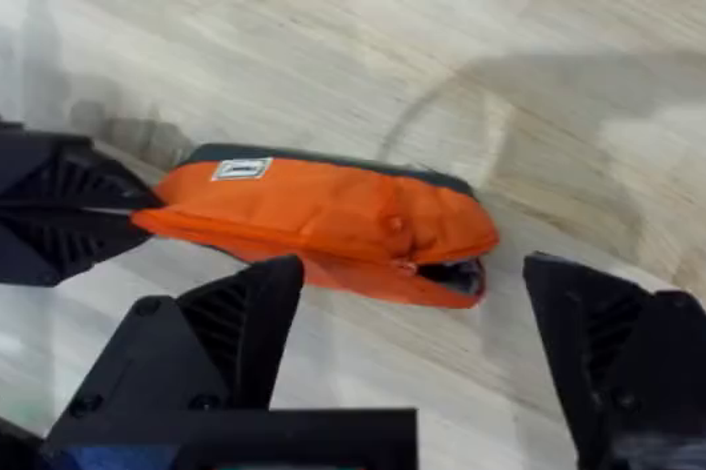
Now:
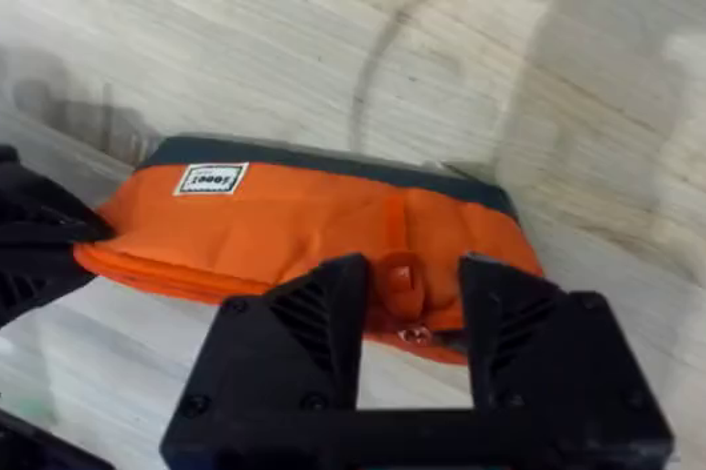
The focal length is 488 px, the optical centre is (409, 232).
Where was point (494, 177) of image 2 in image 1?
[458, 173]
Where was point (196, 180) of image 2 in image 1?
[229, 170]
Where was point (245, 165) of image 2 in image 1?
[270, 159]
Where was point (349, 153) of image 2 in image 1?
[349, 156]
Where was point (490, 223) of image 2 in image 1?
[459, 199]
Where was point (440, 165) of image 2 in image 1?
[417, 165]
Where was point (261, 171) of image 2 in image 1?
[282, 162]
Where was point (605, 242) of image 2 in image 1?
[546, 225]
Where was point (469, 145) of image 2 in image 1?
[441, 150]
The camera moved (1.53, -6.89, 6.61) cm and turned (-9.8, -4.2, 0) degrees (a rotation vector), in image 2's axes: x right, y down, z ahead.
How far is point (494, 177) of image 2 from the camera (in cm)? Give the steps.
Same point in image 1: (458, 173)
Lens distortion: small
Corrected for the turn = (458, 173) rotated by (9.8, 4.2, 0) degrees = (497, 85)
Shift in y = 85 − 177 = -92 px
Pixels from centre = 85 − 232 = -147 px
Depth = (focal length × move down − pixels from centre × move ahead) / shift = (488 × (-6.89) − (-147) × 6.61) / (-92) = (-3362.32 − (-971.67)) / (-92) = -2390.65 / (-92) = 26.0 cm
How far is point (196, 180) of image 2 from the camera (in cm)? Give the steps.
Same point in image 1: (229, 170)
Lens distortion: small
Corrected for the turn = (229, 170) rotated by (9.8, 4.2, 0) degrees = (263, 85)
Shift in y = 85 − 180 = -95 px
Pixels from centre = 85 − 232 = -147 px
Depth = (focal length × move down − pixels from centre × move ahead) / shift = (488 × (-6.89) − (-147) × 6.61) / (-95) = (-3362.32 − (-971.67)) / (-95) = -2390.65 / (-95) = 25.2 cm
